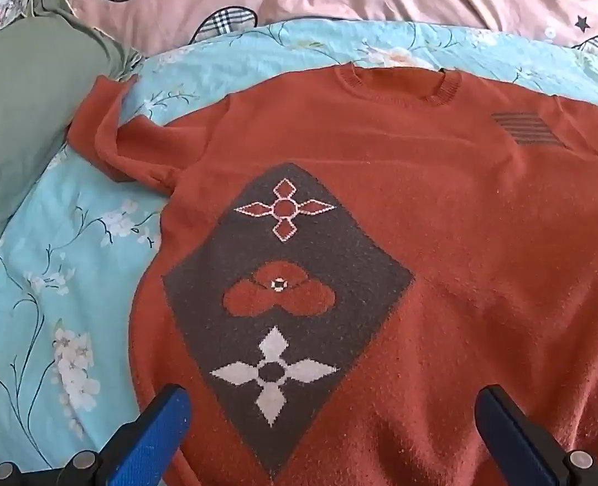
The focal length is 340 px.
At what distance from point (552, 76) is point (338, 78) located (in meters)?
0.389

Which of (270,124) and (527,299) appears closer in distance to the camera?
(527,299)

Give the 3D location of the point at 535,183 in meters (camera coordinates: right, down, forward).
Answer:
(0.224, -0.065, 0.270)

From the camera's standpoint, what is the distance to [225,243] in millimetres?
256

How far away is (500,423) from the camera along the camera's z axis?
75 mm

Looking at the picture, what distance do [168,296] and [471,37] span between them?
0.667m

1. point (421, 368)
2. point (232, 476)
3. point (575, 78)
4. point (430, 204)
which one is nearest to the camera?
point (232, 476)

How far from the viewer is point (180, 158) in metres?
0.354

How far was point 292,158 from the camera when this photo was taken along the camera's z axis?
0.316m

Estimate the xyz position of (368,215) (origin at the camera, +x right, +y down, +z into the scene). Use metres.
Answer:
(0.054, -0.022, 0.264)

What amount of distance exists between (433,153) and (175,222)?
248mm

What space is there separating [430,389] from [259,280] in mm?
131

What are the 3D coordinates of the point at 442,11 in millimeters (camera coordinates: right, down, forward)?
(261, -469, 517)

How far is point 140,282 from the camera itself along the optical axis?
0.765 feet

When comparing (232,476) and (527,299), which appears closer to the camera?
(232,476)

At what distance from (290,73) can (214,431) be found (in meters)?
0.442

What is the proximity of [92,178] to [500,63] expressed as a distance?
64.0 cm

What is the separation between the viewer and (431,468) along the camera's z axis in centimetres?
14.2

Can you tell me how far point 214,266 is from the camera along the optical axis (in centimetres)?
24.3

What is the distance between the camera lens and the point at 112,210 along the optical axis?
0.321 m

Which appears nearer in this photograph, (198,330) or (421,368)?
(421,368)

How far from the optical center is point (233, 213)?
0.888 feet

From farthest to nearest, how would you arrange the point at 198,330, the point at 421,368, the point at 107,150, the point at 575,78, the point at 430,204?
the point at 575,78 > the point at 107,150 > the point at 430,204 > the point at 198,330 > the point at 421,368
